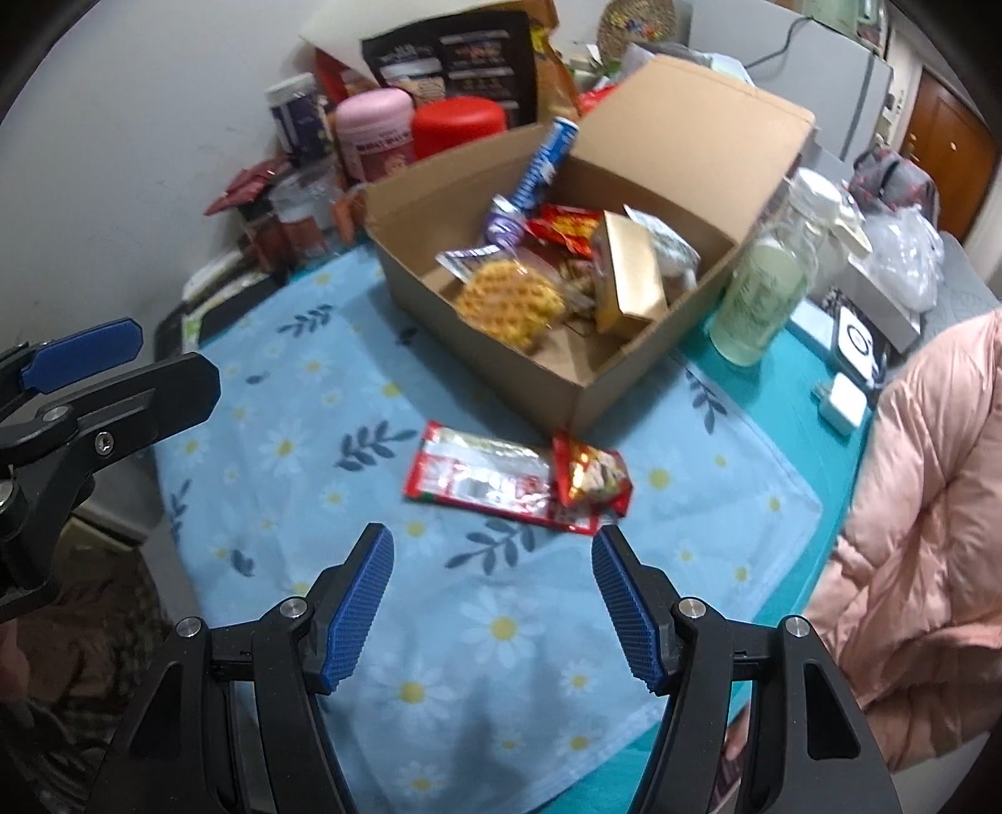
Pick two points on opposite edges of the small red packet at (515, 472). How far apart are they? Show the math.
Actual size ≈ 5.3 cm
Endpoints: (504, 517), (522, 445)
Apparent size = √((522 - 504)² + (517 - 445)²) = 74 px
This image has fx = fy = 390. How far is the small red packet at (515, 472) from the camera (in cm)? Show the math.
Depth = focal length × actual size / apparent size = 390 × 5.3 / 74 = 27.9 cm
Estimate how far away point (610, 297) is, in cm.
25.9
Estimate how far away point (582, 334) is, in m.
0.326
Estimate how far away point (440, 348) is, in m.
0.332
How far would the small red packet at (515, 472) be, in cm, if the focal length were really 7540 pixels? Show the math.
Depth = focal length × actual size / apparent size = 7540 × 5.3 / 74 = 540.0 cm
